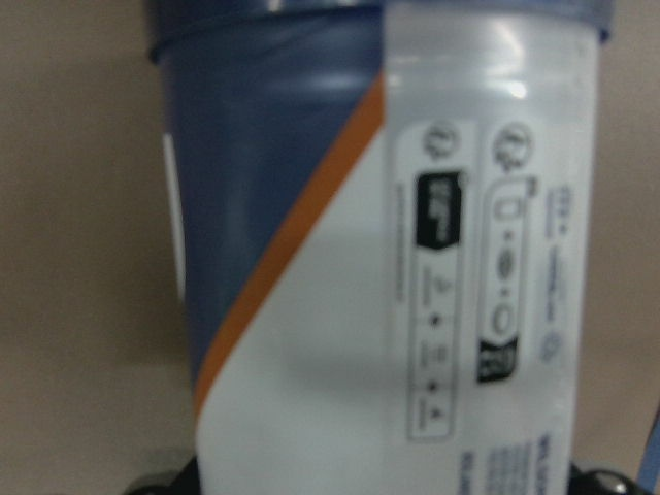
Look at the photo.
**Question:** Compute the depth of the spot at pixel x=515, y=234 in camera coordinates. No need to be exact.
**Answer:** 3 in

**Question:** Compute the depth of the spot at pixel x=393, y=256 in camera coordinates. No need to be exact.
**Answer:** 3 in

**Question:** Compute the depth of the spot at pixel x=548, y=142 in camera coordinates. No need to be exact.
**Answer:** 3 in

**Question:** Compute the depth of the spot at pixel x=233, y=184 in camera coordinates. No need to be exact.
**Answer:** 3 in

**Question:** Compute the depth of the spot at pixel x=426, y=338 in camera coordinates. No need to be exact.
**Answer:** 3 in

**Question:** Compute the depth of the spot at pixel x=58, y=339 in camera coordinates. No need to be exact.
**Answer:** 5 in

